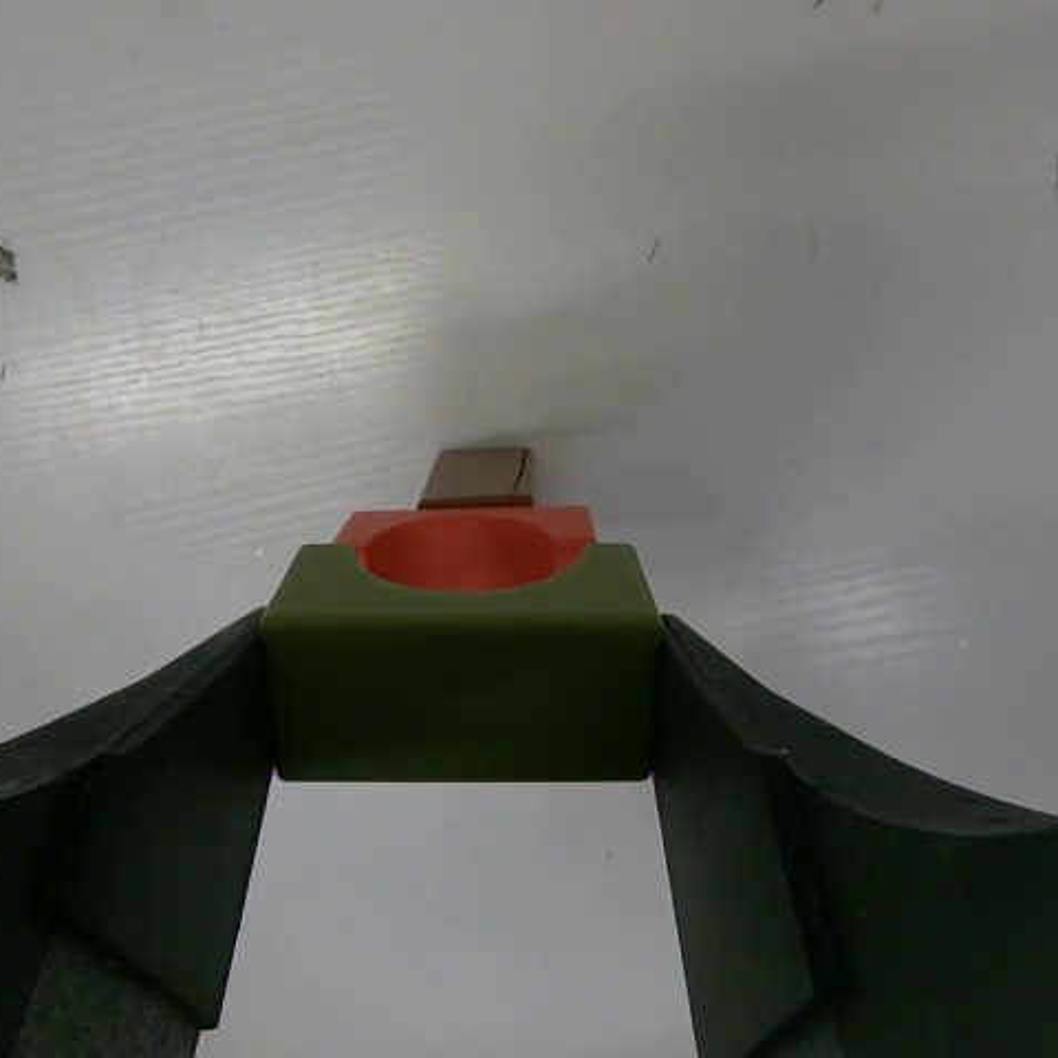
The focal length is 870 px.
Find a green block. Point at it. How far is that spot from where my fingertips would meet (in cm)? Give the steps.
Where the fingertips would meet: at (463, 634), depth ~ 14.9 cm
Green block: at (402, 684), depth ~ 13.0 cm
Forward = object depth - fingertip depth = 13.0 - 14.9 = -1.9 cm
Right of the fingertips ~ -0.8 cm
Down from the fingertips ~ 0.5 cm
Distance = sqrt(forward**2 + right**2 + down**2) = sqrt((-1.9)**2 + (-0.8)**2 + 0.5**2) = 2.1 cm
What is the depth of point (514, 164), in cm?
24.8
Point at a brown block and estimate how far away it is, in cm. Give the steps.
Position in the image: (470, 474)
Opposite edges: (427, 479), (529, 476)
Apparent size = sqrt((529 - 427)**2 + (479 - 476)**2) = 102 px
Physical size ~ 2.8 cm
Distance = focal length * physical size / apparent size = 870 * 2.8 / 102 = 23.9 cm
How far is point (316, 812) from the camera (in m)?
0.312
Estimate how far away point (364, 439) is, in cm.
27.2
